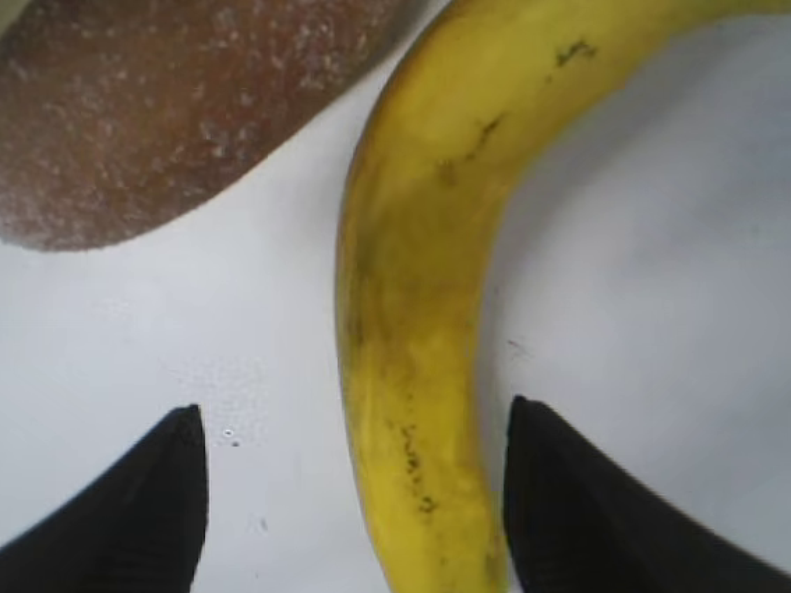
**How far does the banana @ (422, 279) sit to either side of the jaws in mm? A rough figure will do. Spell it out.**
right: sixteen millimetres

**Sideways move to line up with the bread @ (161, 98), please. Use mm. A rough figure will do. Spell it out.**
left: thirty-one millimetres

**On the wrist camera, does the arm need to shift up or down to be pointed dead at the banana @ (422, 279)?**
up

